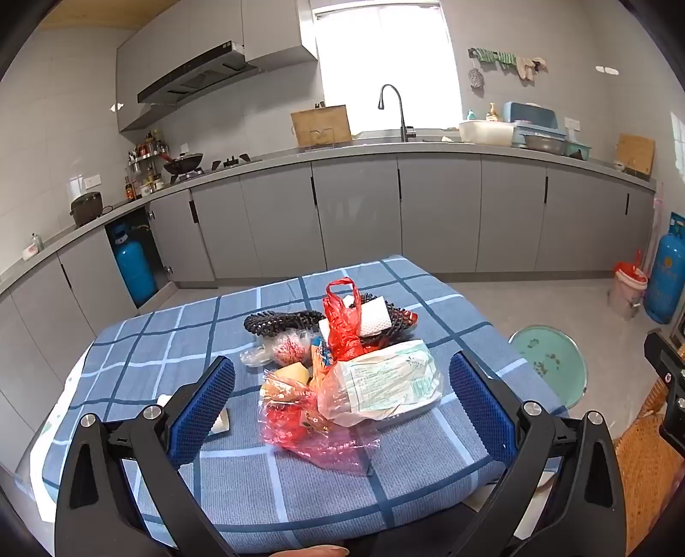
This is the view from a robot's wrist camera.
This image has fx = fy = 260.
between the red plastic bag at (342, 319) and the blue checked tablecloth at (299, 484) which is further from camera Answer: The red plastic bag.
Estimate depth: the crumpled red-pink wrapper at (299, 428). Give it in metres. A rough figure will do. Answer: About 0.25 m.
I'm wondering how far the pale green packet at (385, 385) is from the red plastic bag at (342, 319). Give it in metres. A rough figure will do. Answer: About 0.12 m.
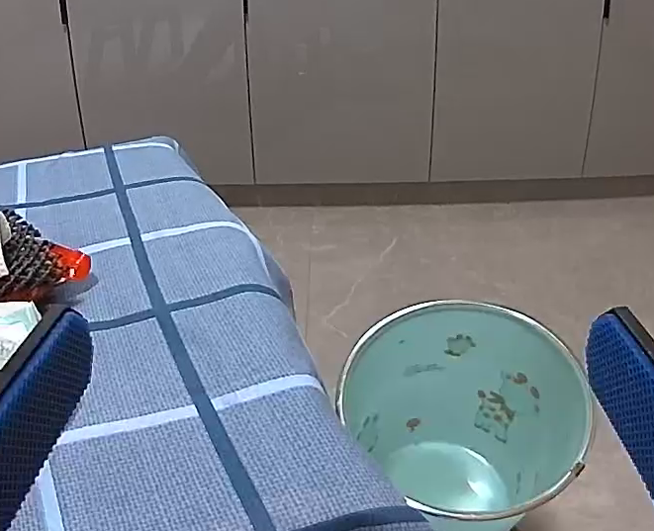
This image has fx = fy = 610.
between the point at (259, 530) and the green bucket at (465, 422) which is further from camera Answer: The green bucket at (465, 422).
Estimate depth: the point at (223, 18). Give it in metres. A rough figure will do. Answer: About 1.23 m.
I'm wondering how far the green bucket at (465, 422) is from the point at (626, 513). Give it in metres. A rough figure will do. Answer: About 0.37 m.
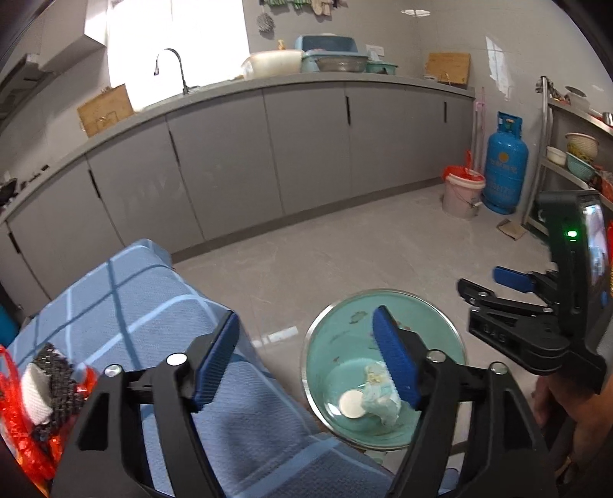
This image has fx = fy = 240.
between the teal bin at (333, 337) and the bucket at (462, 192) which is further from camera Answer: The bucket.
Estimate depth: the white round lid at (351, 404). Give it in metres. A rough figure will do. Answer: About 0.34 m.
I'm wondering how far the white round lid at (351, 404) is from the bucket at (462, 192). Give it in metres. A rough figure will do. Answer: About 1.21 m.
